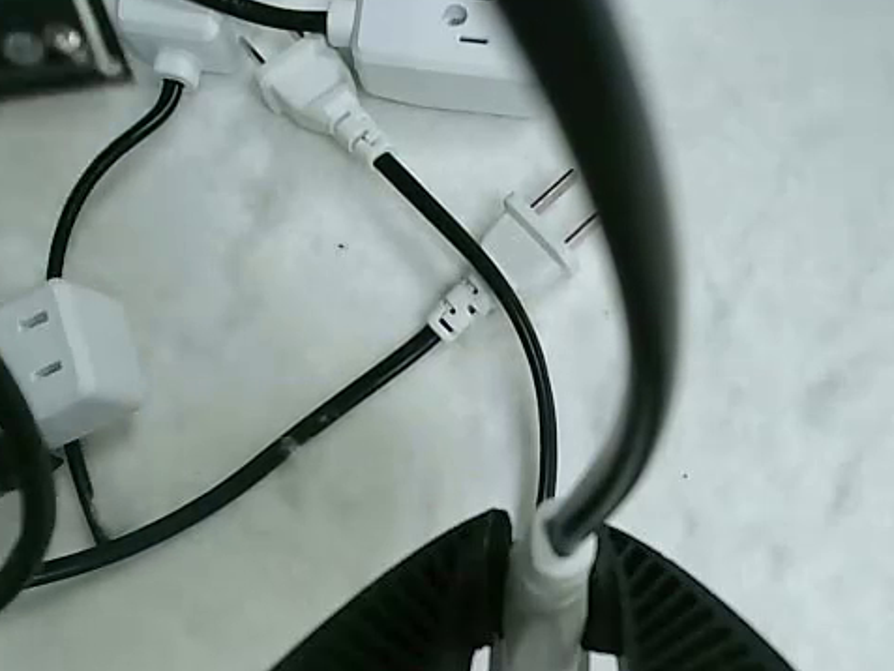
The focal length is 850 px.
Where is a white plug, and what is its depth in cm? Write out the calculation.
Location: (62, 338)
Endpoints: (35, 291), (103, 427)
Span in pixels = sqrt((103 - 35)^2 + (427 - 291)^2) = 152 px
Real span: about 3.2 cm
Depth = focal length * real span / span in pixels = 850 * 3.2 / 152 = 17.9 cm
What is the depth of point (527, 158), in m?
0.22
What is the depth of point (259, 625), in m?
0.20
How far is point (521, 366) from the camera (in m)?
0.21
